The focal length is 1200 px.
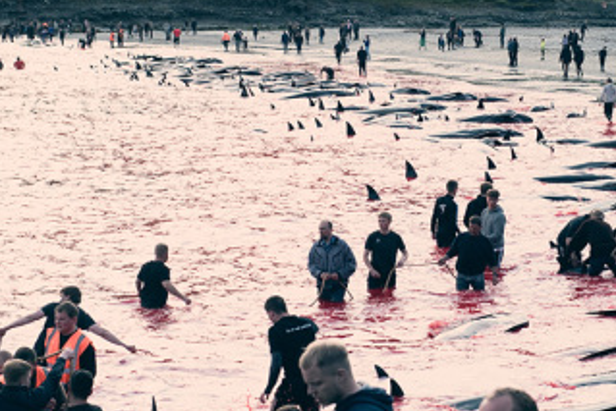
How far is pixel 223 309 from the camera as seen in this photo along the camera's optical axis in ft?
64.5

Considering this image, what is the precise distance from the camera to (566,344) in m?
16.1

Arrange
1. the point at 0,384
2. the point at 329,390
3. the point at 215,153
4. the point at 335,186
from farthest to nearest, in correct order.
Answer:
the point at 215,153, the point at 335,186, the point at 0,384, the point at 329,390

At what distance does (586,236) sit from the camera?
66.4 ft

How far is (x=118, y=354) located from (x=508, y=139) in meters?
23.8

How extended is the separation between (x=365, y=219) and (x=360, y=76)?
38816 mm

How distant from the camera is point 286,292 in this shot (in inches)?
820

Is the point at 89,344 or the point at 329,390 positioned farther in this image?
the point at 89,344

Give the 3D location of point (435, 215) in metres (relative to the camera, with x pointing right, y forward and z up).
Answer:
(2.39, 22.53, -0.19)

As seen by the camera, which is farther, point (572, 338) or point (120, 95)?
point (120, 95)

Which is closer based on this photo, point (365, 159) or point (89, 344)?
point (89, 344)

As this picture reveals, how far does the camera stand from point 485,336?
16.9 metres

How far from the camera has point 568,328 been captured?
17052 mm

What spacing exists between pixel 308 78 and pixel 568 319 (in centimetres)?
4683

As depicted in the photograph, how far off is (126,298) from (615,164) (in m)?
16.1

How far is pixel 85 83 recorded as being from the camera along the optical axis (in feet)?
213

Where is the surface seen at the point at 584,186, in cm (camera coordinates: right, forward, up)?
(684, 2939, 46)

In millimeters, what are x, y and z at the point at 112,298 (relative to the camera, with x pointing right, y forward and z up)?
(-3213, 20624, -1524)

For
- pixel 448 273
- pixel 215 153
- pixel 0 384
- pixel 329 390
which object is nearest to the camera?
pixel 329 390

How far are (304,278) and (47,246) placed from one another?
622 centimetres

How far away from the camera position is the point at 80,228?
88.8 ft

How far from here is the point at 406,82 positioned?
61720mm

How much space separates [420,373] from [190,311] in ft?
17.5
